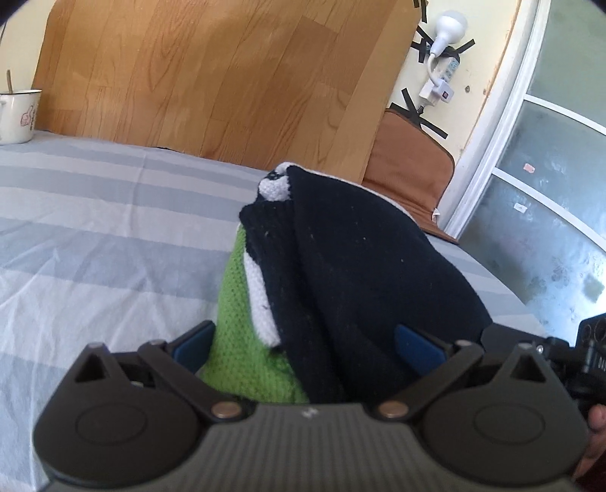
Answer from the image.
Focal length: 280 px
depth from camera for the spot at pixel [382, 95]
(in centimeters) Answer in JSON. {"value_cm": 55.1}
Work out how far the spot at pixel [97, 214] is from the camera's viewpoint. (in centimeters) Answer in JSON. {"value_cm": 19.1}
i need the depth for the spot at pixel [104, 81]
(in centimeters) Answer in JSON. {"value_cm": 32.6}
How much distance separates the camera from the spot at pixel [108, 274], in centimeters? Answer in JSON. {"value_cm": 14.6}
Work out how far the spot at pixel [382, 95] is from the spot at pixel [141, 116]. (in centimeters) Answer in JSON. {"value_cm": 51.3}
